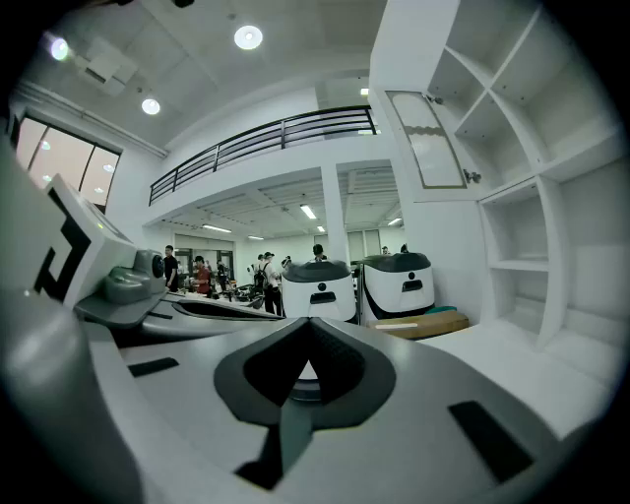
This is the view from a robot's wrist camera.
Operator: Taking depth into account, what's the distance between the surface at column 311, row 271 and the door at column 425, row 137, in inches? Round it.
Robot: 36 in.
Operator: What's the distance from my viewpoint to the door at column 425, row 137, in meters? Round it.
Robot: 0.44 m.
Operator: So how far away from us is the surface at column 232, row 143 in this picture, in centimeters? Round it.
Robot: 251 cm.
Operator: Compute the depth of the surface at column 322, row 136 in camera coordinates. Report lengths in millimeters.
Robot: 2167 mm.
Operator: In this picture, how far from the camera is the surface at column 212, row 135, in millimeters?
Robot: 2660 mm.
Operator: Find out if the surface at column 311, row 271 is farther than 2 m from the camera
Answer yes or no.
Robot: No.
